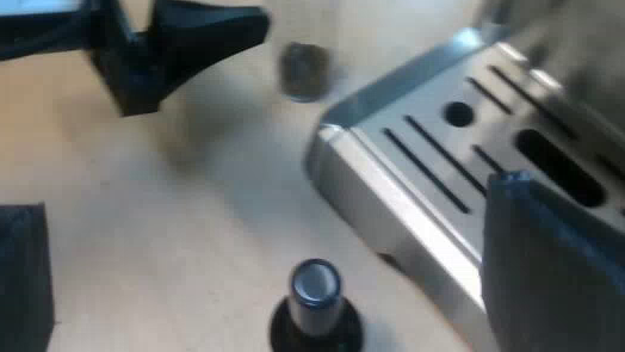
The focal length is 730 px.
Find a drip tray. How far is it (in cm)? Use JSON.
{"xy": [403, 158], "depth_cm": 39.8}
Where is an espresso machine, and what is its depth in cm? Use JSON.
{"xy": [475, 164], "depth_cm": 39.3}
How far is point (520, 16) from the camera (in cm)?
41.8
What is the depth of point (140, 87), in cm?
34.6
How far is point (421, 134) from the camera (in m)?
0.408
